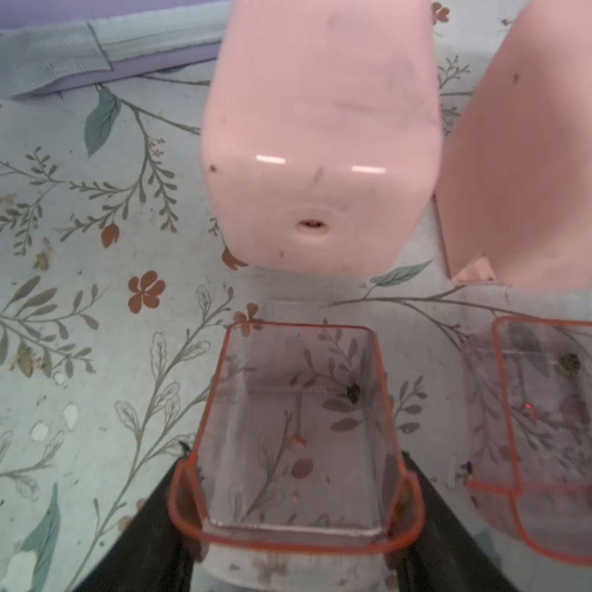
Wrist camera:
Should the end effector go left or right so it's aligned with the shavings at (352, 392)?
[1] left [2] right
2
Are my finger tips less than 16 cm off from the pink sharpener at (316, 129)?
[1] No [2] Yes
2
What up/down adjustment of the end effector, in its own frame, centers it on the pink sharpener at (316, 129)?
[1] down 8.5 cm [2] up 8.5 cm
2
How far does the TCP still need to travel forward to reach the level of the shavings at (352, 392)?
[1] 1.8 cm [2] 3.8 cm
2
